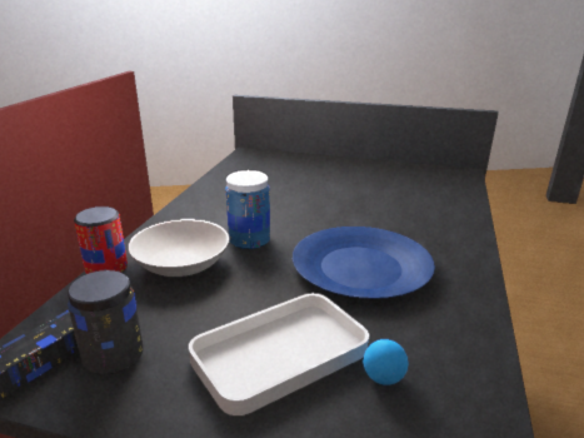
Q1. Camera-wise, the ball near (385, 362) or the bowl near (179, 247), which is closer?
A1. The ball.

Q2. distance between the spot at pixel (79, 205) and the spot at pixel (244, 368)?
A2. Around 931 millimetres.

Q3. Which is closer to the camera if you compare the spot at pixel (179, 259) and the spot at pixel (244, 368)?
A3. The spot at pixel (244, 368).

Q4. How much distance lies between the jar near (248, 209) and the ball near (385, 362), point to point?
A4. Around 416 millimetres.

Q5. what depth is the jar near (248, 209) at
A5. Around 912 millimetres.

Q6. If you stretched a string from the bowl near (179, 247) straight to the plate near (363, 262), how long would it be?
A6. Around 354 millimetres.

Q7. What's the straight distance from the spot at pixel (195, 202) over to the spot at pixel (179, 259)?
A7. Around 277 millimetres.

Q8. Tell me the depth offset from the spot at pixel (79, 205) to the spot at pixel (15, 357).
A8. Around -756 millimetres.

